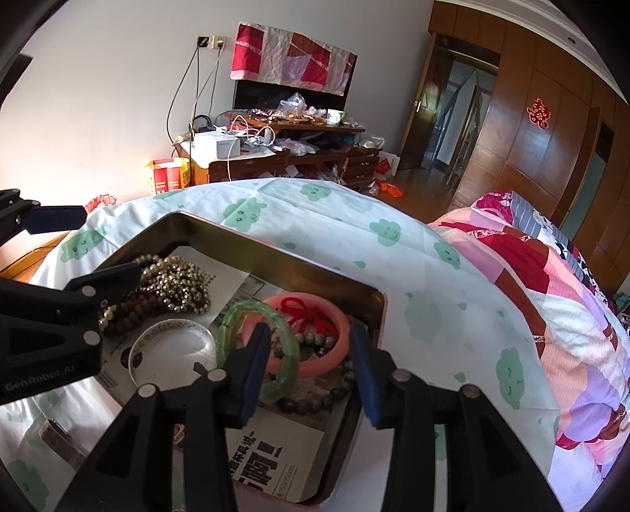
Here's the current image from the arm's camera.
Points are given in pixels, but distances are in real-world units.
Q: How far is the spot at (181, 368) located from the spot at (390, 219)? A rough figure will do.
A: 31 centimetres
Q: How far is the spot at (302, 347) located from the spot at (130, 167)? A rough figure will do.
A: 141 centimetres
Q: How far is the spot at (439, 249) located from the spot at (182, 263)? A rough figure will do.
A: 31 centimetres
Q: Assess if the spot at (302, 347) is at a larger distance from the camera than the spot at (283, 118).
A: no
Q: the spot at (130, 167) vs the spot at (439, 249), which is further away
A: the spot at (130, 167)
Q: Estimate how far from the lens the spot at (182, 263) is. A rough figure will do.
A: 17 centimetres
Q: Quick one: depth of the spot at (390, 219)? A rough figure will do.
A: 33 centimetres
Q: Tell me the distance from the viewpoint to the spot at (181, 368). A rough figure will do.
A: 14 centimetres
